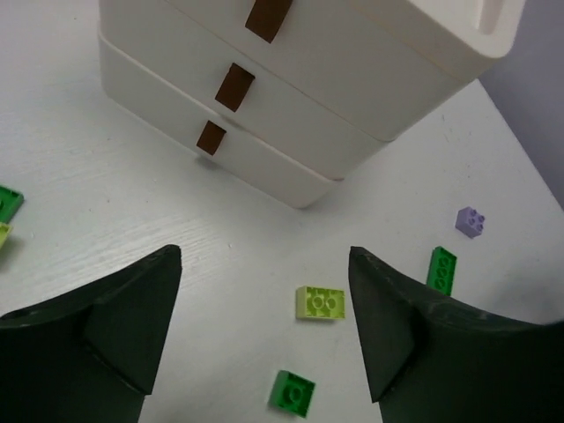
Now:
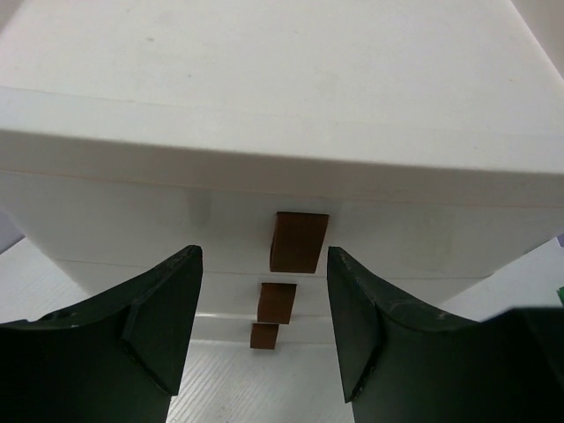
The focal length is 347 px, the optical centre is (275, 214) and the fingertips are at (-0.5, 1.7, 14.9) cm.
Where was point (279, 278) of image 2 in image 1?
[246, 61]
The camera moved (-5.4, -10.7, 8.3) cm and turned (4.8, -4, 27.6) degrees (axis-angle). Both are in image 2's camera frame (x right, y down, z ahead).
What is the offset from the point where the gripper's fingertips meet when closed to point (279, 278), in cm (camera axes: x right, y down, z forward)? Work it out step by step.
Match in image 1: (246, 61)
Lens distortion: small
Without the rotation = (246, 61) rotated by (-4.8, 4, -27.6) degrees = (212, 118)
Shift in y = 118 - 278 = -160 px
Pixels from centre = 118 - 214 = -96 px
Depth = (focal length * move down - pixels from centre * move ahead) / shift = (347 * (-10.7) - (-96) * 8.3) / (-160) = (-3712.9 - (-796.8)) / (-160) = -2916.1 / (-160) = 18.2 cm
Right of the camera = (x - centre x) * depth / focal length = (279 - 275) * 18.2 / 347 = 0.2 cm
Down from the camera = (y - centre y) * depth / focal length = (278 - 214) * 18.2 / 347 = 3.4 cm
From the fingertips = (right, down, depth) - fingertips = (0.2, 3.4, 18.2) - (-0.5, 1.7, 14.9) = (0.7, 1.7, 3.3) cm
Between the fingers? no
